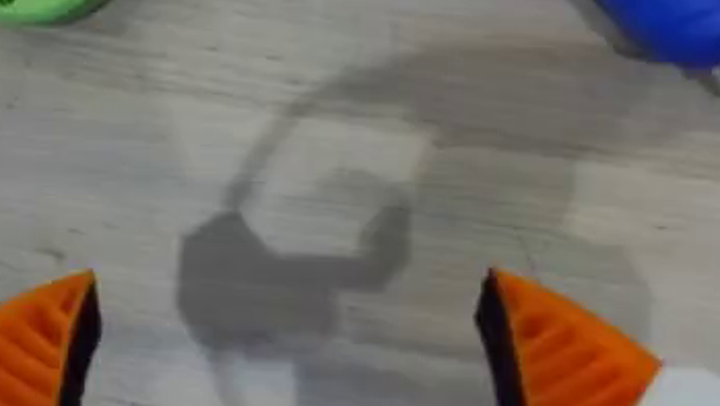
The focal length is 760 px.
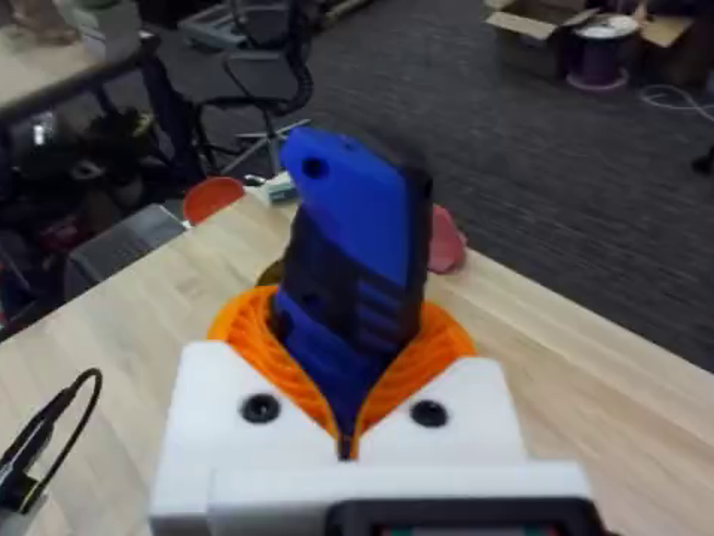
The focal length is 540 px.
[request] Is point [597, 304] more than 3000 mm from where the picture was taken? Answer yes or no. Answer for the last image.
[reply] No.
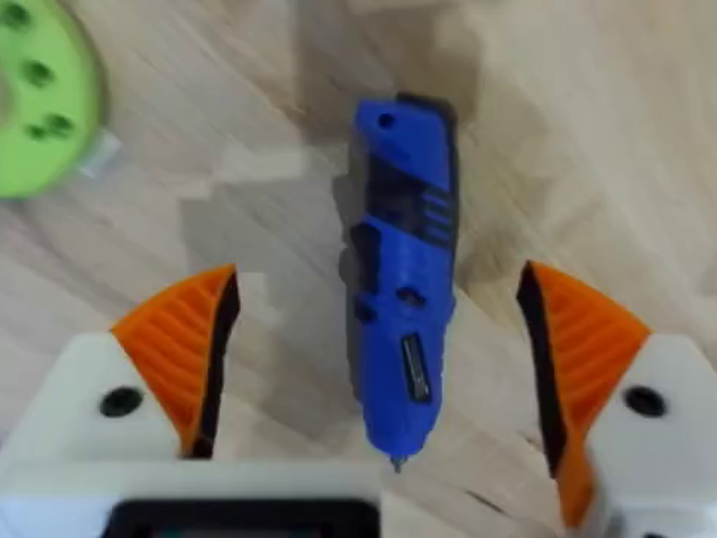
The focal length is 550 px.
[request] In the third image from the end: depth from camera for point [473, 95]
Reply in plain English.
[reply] The depth of point [473, 95] is 311 mm.
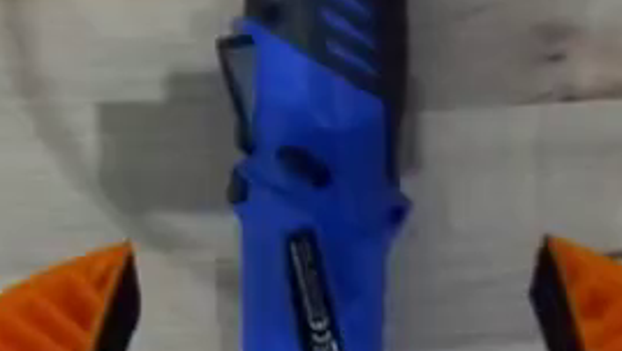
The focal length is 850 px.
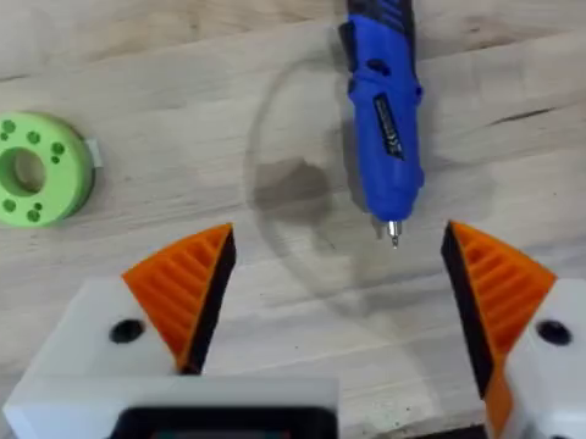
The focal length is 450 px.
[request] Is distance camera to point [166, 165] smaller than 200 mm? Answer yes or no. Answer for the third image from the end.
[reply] No.
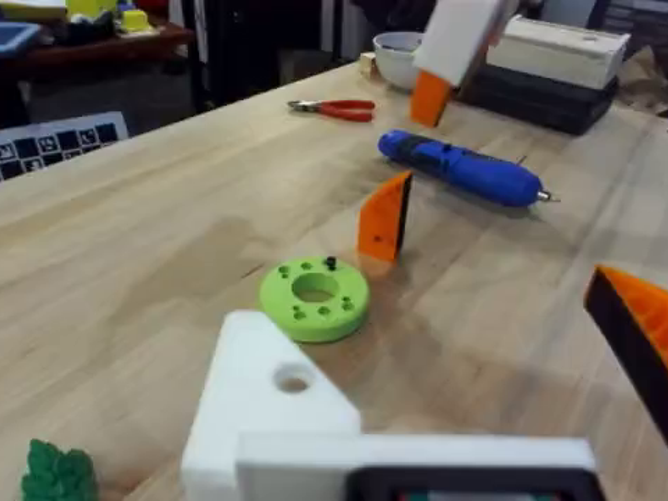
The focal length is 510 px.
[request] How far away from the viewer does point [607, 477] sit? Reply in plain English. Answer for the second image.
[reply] The distance from the camera to point [607, 477] comes out to 570 mm.
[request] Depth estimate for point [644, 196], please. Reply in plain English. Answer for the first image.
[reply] Along the camera's viewing axis, point [644, 196] is 314 mm out.
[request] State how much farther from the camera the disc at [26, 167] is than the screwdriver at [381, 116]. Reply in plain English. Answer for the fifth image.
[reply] Taking the screwdriver at [381, 116] as the reference, the disc at [26, 167] is farther away by 62 mm.
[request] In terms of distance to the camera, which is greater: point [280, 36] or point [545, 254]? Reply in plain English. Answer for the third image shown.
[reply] Measured from the camera, the farther of point [280, 36] and point [545, 254] is point [545, 254].
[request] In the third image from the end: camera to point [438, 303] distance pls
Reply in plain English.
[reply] Relative to the camera, point [438, 303] sits at a depth of 304 mm.
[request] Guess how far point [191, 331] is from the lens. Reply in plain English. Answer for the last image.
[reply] Looking through the camera, point [191, 331] is about 395 mm away.
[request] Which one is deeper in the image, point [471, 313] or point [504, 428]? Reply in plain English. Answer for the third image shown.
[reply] Seen from the camera, of point [504, 428] and point [471, 313] the further one is point [504, 428].
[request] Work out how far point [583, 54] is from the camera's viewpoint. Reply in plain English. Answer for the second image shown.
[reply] The image puts point [583, 54] at a depth of 2979 mm.
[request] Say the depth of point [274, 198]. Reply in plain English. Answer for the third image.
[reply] The range from the camera to point [274, 198] is 261 mm.
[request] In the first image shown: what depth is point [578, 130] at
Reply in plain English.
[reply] Point [578, 130] appears at a camera distance of 312 mm.
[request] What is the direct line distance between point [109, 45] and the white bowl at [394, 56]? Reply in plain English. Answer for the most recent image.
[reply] From point [109, 45] to the white bowl at [394, 56] it is 945 mm.
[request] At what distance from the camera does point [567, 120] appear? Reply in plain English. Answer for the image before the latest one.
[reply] Point [567, 120] is at a depth of 348 mm.
